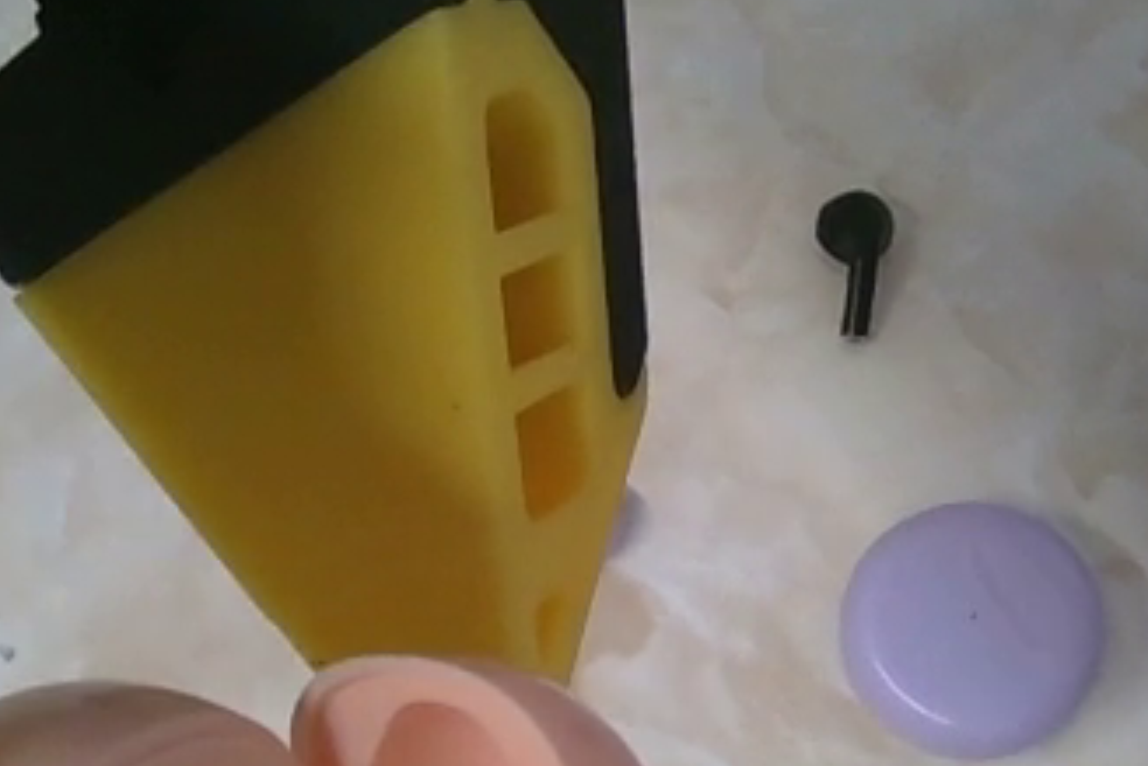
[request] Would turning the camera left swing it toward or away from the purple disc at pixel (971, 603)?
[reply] away from
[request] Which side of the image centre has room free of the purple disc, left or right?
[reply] left
